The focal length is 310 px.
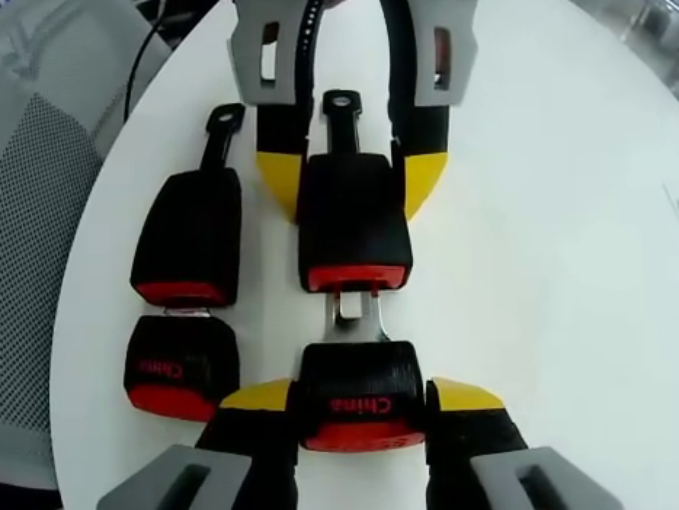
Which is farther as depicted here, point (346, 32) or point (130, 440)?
point (346, 32)

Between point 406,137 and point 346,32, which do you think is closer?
point 406,137

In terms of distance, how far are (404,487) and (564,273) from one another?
0.521 feet

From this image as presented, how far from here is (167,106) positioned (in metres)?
0.23

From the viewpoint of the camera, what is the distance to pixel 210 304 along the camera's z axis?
0.14 m

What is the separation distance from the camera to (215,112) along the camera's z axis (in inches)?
7.93

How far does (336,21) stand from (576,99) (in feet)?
1.05

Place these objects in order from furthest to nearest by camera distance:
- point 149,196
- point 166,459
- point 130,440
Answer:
point 149,196 > point 130,440 > point 166,459

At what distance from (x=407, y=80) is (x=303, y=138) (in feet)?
0.17

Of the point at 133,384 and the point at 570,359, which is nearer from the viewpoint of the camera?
the point at 133,384

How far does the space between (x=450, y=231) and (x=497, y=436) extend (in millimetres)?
125

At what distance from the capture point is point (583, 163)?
21.4 centimetres

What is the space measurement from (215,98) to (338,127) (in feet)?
0.41

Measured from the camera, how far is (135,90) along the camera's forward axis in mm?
241

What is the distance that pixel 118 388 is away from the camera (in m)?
0.12

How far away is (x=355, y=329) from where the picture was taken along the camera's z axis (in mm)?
138

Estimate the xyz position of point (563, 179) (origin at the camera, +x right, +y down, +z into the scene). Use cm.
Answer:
(18.4, -6.3, 20.0)

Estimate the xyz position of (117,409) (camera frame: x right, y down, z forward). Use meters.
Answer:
(-0.121, 0.083, 0.119)

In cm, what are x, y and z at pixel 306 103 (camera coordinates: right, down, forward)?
(-1.4, -6.2, 11.5)

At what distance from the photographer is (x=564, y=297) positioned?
0.15 metres

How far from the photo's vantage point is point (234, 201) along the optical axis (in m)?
0.15

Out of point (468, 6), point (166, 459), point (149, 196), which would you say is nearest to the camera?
point (166, 459)

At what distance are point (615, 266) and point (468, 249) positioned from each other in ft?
0.45
